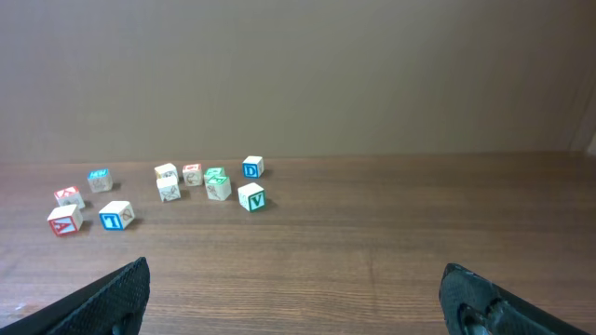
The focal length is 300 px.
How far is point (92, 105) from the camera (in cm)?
60.1
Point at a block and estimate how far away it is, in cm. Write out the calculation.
Position in the image: (116, 214)
Endpoints: (116, 201), (116, 229)
Span in pixels = 229 - 201 = 28 px
Real span ≈ 4.0 cm
Distance = focal length · real span / span in pixels = 300 · 4.0 / 28 = 42.9 cm
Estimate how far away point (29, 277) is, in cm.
35.2
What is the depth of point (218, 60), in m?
0.55
